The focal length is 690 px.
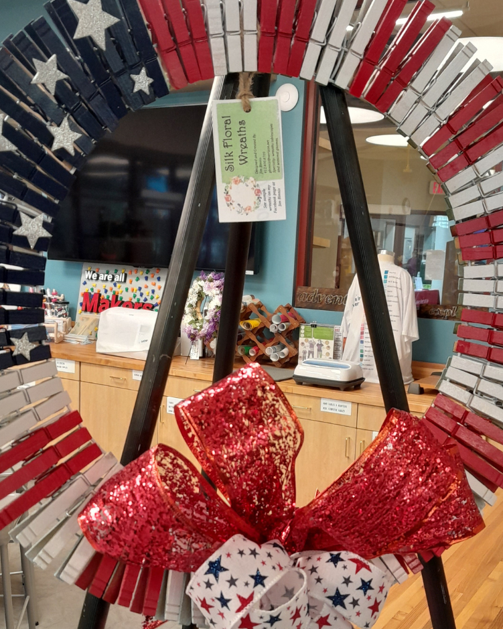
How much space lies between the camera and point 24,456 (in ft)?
1.75

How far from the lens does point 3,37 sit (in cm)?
468

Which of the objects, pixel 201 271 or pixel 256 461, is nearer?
pixel 256 461

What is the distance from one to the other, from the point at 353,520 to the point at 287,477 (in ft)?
0.20

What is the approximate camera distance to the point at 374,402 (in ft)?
9.23

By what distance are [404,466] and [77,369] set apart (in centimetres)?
336

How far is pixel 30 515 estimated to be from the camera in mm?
527

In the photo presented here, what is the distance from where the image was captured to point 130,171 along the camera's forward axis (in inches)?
161

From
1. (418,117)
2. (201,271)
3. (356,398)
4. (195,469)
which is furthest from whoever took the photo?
(201,271)

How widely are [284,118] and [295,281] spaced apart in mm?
856

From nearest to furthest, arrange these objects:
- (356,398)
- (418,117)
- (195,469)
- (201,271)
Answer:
1. (195,469)
2. (418,117)
3. (356,398)
4. (201,271)

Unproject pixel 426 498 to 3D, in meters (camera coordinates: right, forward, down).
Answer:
(0.13, 0.52, 0.14)

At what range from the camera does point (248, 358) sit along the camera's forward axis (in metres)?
3.54

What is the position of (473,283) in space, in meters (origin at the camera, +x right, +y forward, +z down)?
(0.21, 0.65, -0.03)

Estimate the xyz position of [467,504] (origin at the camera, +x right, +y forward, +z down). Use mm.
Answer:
(167, 523, 147)

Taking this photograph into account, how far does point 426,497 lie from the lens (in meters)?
0.52

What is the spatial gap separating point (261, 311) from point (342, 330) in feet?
1.61

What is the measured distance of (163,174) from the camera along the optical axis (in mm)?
4004

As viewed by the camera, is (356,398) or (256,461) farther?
(356,398)

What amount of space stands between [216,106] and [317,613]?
452 millimetres

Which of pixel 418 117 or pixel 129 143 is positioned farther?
pixel 129 143

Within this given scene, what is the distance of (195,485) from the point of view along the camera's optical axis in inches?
19.4

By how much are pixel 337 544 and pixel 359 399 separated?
2.33 m
